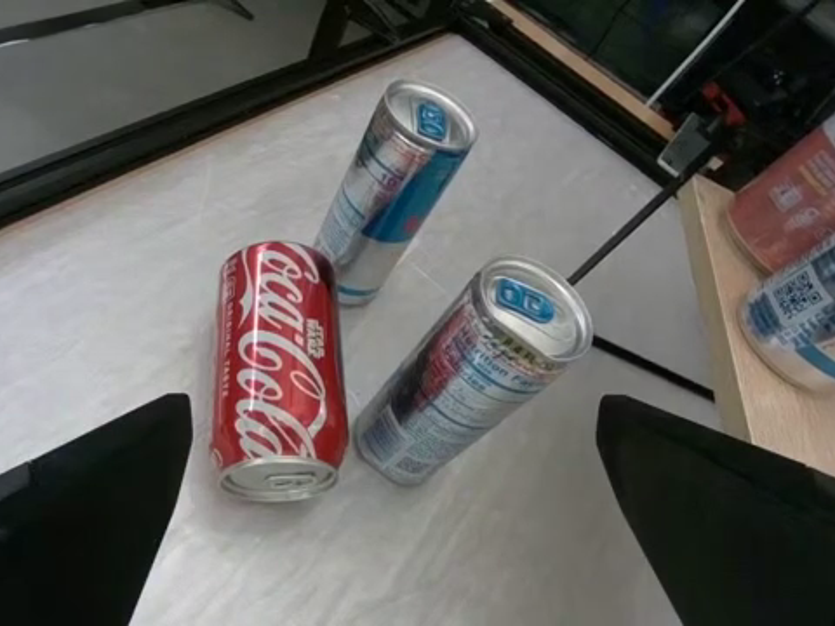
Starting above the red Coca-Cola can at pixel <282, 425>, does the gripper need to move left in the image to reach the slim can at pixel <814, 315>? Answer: no
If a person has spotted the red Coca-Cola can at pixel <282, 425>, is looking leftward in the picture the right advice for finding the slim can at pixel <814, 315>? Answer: no
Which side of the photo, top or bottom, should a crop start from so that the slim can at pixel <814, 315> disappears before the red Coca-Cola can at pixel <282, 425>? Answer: top
